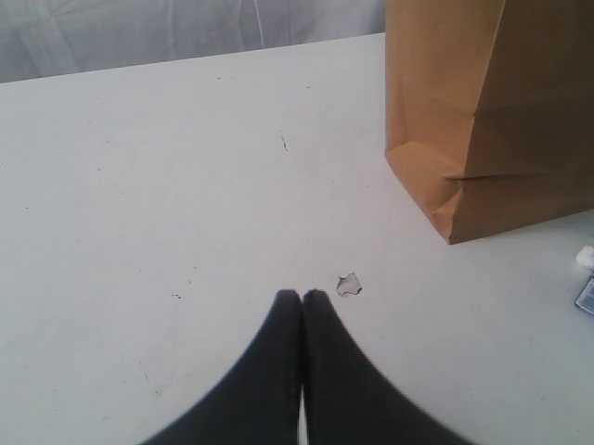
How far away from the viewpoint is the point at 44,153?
556mm

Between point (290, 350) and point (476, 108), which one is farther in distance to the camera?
point (476, 108)

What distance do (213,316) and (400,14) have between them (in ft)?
0.93

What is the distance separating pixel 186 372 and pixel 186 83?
452mm

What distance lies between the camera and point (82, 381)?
1.098 ft

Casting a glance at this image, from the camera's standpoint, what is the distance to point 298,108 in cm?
59.6

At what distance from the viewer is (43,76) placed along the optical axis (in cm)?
76.1

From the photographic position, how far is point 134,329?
0.36 m

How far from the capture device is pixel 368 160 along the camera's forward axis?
50.8 centimetres

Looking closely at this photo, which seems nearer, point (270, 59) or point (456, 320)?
point (456, 320)

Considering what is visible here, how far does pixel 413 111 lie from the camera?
39.6cm

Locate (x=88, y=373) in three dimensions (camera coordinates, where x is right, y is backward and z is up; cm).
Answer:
(-15.2, -33.9, -12.6)

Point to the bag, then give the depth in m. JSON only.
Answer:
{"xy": [484, 121], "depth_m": 0.316}

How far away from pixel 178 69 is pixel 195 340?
0.47 meters

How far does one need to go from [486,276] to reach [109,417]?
12.07 inches

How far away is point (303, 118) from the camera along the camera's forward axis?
580 millimetres

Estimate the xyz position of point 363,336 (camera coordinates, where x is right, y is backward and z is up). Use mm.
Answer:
(52, -349, -103)
